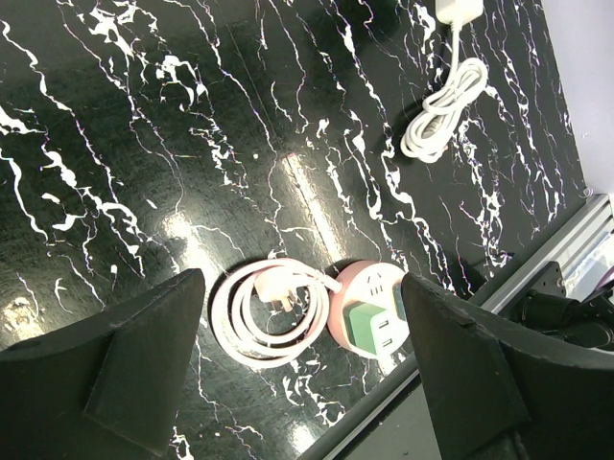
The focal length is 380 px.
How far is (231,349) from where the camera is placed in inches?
13.18

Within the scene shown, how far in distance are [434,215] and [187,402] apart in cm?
34.3

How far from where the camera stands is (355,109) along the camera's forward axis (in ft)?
1.321

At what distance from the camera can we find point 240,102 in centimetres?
34.0

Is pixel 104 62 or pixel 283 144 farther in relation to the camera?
pixel 283 144

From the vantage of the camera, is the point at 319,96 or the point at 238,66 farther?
the point at 319,96

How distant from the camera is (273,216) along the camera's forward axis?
0.359 metres

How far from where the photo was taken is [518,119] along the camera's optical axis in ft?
1.791

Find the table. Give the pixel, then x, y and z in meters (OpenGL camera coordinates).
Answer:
(145, 144), at (-0.132, 0.073, -0.302)

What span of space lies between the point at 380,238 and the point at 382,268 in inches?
1.86

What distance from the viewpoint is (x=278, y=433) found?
36.8 cm

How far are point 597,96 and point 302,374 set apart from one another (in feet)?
2.114

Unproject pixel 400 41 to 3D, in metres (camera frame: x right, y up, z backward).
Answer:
(0.107, 0.223, -0.432)

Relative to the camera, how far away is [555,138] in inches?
23.46

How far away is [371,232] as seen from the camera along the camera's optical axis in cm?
41.7

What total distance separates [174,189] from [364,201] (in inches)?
7.84

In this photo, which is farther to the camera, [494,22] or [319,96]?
[494,22]

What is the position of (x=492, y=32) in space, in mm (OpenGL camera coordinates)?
(255, 279, -512)
